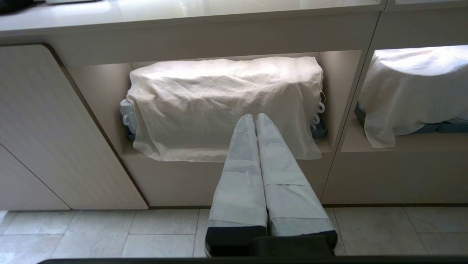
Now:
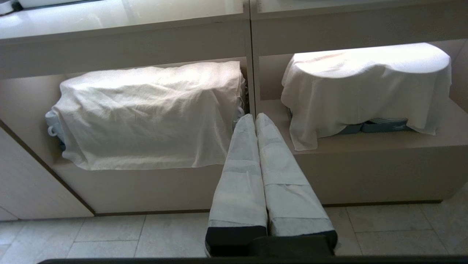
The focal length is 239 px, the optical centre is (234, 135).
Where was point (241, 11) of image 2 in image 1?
[374, 2]
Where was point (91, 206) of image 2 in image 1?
[147, 198]
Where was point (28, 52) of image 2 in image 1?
[144, 36]
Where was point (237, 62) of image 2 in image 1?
[313, 58]
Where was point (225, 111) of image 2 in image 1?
[307, 105]
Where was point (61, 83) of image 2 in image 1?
[131, 72]
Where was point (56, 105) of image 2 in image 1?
[130, 94]
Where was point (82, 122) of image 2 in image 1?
[157, 112]
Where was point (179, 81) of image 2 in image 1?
[258, 74]
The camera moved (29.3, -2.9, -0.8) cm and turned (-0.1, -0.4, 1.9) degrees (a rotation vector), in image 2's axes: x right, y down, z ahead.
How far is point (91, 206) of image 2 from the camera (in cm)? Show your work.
Same point in image 1: (147, 198)
Lens distortion: small
Without the rotation = (147, 198) rotated by (0.1, 0.4, -1.9) degrees = (151, 200)
Parallax in x = 151 − 91 = 60 px
Pixels from centre = 151 − 234 = -83 px
Depth = (focal length × move right − pixels from centre × move ahead) ÷ parallax = (239 × 29.3 − (-83) × (-0.8)) ÷ 60 = (7002.7 − 66.4) ÷ 60 = 6936.3 ÷ 60 = 115.6 cm
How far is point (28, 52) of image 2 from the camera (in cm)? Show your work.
Same point in image 1: (144, 36)
Lens distortion: small
Without the rotation = (144, 36) rotated by (0.1, 0.4, -1.9) degrees = (143, 39)
Parallax in x = 143 − 28 = 115 px
Pixels from centre = 143 − 234 = -91 px
Depth = (focal length × move right − pixels from centre × move ahead) ÷ parallax = (239 × 29.3 − (-91) × (-0.8)) ÷ 115 = (7002.7 − 72.8) ÷ 115 = 6929.9 ÷ 115 = 60.3 cm
